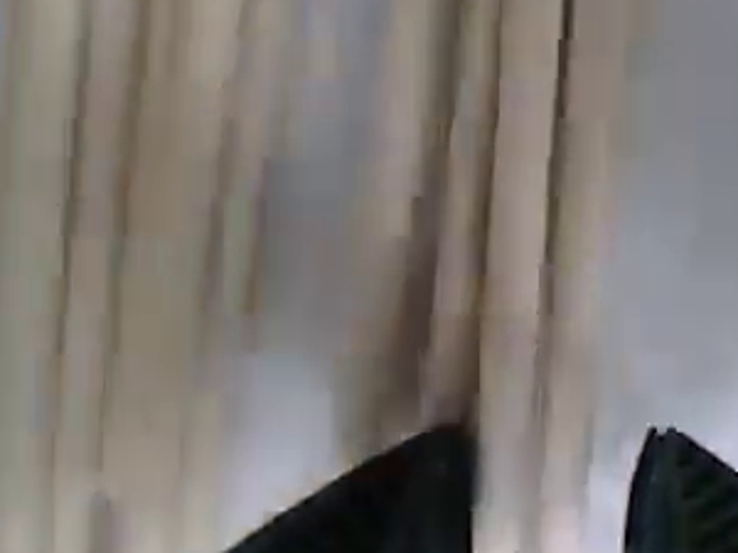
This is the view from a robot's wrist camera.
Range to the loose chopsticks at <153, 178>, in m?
I'd say 0.119 m.

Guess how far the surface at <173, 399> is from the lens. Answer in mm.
The camera is 127 mm from the surface at <173, 399>.

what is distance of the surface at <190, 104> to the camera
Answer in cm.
I'd estimate 11.7 cm.

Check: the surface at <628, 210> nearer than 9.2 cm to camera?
no

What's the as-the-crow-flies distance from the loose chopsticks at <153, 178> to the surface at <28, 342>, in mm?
Straight line: 23 mm.

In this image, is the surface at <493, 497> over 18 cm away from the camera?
no

